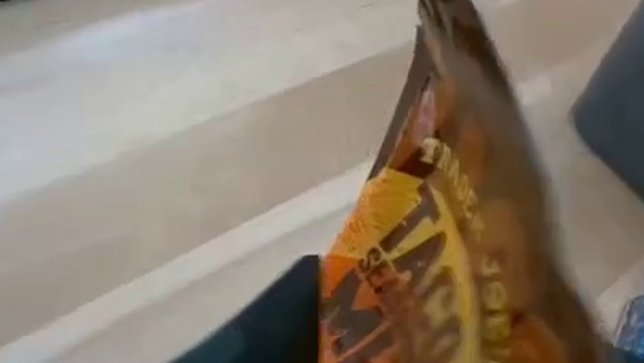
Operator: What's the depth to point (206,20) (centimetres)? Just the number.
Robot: 25.0
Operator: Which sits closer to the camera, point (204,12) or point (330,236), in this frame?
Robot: point (330,236)
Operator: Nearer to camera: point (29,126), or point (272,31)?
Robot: point (29,126)
